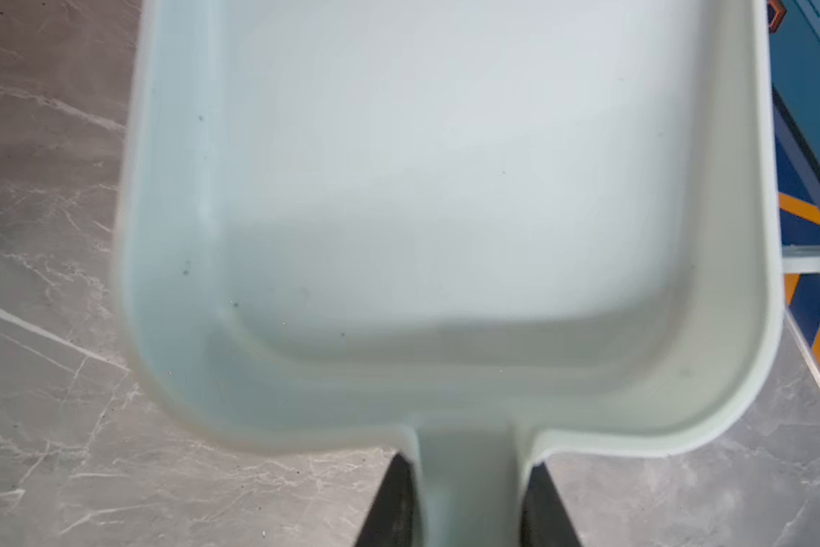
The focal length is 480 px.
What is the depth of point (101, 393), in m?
0.280
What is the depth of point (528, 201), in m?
0.116
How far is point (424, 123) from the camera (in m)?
0.116
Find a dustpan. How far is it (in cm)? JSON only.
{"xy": [448, 222], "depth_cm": 11.4}
